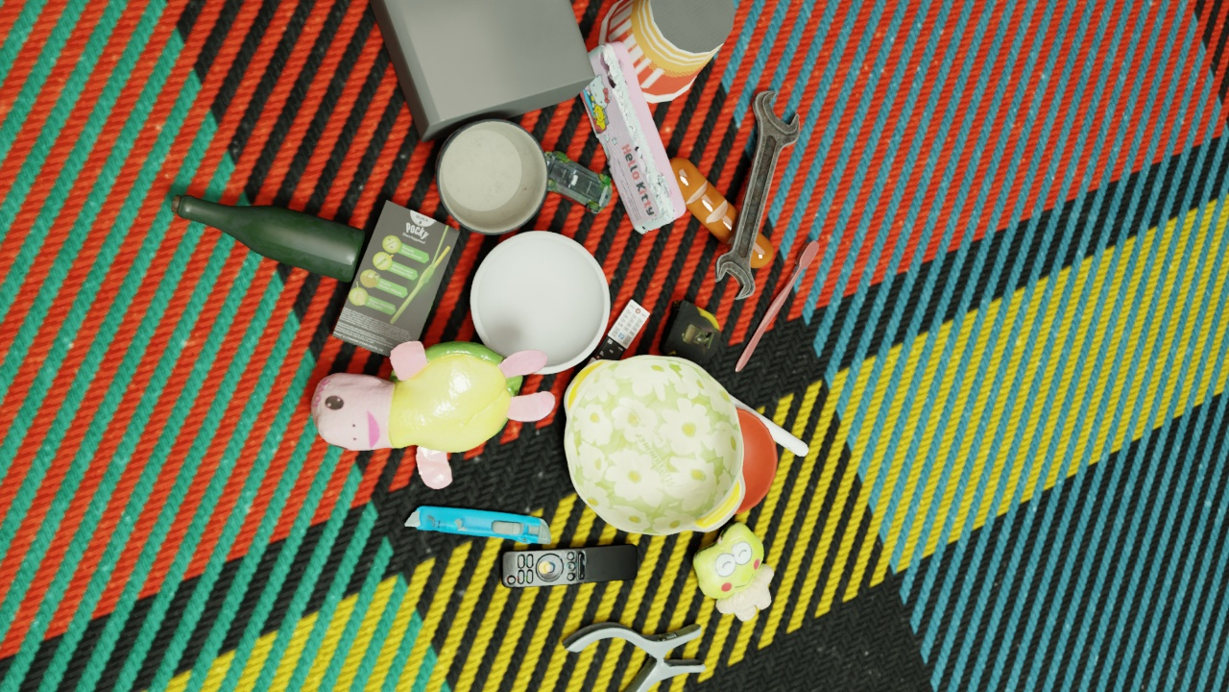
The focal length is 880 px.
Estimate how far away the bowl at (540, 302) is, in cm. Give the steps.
Opposite edges: (541, 231), (541, 374)
Physical size ≈ 15.3 cm
Apparent size = 374 − 231 = 143 px
Distance = focal length × physical size / apparent size = 880 × 15.3 / 143 = 94.2 cm
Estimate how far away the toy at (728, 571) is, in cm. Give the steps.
Opposite edges: (714, 543), (766, 608)
Physical size ≈ 9.5 cm
Apparent size = √((766 − 714)² + (608 − 543)²) = 83 px
Distance = focal length × physical size / apparent size = 880 × 9.5 / 83 = 100.7 cm
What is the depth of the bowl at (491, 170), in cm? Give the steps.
Opposite edges: (491, 118), (491, 235)
Physical size ≈ 12.0 cm
Apparent size = 235 − 118 = 117 px
Distance = focal length × physical size / apparent size = 880 × 12.0 / 117 = 90.3 cm
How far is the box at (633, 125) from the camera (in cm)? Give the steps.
Opposite edges: (593, 49), (662, 226)
Physical size ≈ 20.5 cm
Apparent size = √((662 − 593)² + (226 − 49)²) = 190 px
Distance = focal length × physical size / apparent size = 880 × 20.5 / 190 = 94.9 cm
